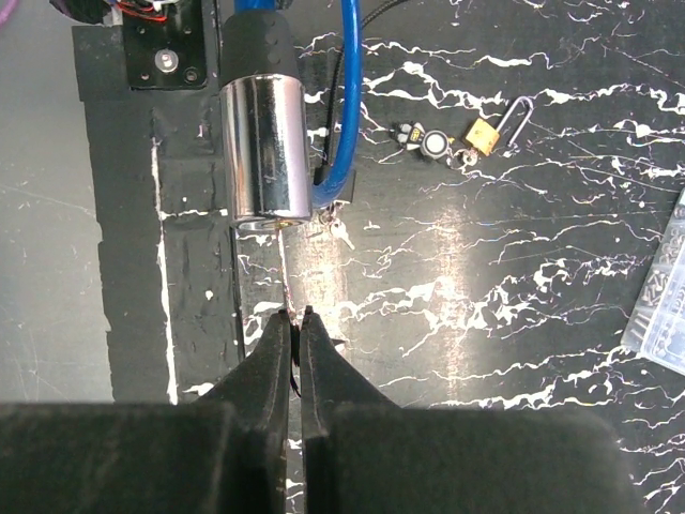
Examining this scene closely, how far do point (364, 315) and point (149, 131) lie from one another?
265mm

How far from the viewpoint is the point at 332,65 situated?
1.450 ft

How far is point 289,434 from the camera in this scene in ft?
0.280

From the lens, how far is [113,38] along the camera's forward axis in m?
0.390

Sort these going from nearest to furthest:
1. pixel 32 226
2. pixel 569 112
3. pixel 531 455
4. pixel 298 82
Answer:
pixel 531 455, pixel 298 82, pixel 32 226, pixel 569 112

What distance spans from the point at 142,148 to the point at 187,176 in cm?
4.6

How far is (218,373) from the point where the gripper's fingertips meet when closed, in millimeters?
312

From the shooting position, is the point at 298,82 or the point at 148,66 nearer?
the point at 298,82

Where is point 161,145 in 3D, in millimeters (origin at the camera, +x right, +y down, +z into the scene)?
(-164, -101, 406)

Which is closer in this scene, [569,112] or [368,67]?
[368,67]

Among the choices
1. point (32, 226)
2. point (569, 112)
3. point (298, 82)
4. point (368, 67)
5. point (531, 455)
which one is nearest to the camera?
point (531, 455)

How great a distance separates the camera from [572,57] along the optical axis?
1.662 ft

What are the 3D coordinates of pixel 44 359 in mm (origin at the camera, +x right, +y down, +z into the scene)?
(-265, 91, 388)

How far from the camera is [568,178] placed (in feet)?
1.683

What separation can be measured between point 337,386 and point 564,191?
0.494 m

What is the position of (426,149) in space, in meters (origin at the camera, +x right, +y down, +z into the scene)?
(0.079, -0.102, 0.451)

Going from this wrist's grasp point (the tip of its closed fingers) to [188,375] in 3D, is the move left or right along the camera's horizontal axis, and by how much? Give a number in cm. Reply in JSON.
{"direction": "left", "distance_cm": 12.9}

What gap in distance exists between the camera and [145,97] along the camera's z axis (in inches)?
15.74

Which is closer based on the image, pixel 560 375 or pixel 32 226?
pixel 32 226

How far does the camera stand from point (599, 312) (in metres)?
0.532

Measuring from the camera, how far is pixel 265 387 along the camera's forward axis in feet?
0.280

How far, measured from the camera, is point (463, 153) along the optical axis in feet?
1.565

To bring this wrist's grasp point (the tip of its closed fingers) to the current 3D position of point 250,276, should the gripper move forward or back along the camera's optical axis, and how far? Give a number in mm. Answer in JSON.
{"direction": "forward", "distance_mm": 284}

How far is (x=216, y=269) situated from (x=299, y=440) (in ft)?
1.170

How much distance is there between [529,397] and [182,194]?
16.41 inches

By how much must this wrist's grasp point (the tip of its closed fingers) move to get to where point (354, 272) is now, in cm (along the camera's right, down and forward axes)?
(2.6, -0.5, 30.9)

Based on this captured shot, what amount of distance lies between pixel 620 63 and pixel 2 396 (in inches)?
27.37
